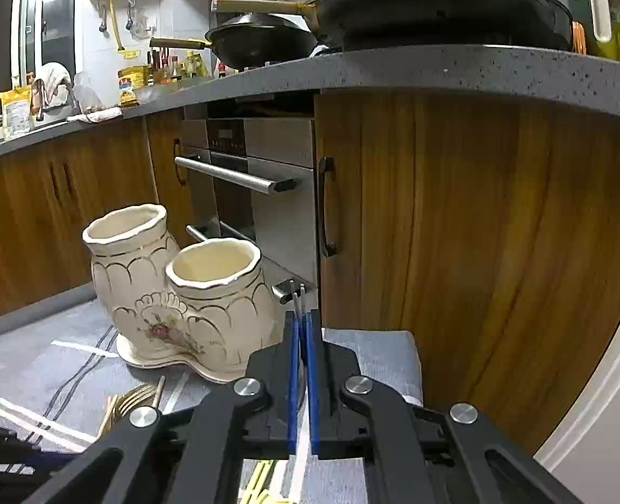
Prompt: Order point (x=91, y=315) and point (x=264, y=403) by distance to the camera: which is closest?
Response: point (x=264, y=403)

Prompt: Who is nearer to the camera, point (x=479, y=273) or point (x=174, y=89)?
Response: point (x=479, y=273)

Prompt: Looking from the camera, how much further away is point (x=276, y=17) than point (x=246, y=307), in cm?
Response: 55.5 cm

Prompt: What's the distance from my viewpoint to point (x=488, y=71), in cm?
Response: 21.7 cm

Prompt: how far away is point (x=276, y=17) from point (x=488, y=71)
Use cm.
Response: 84.3 cm

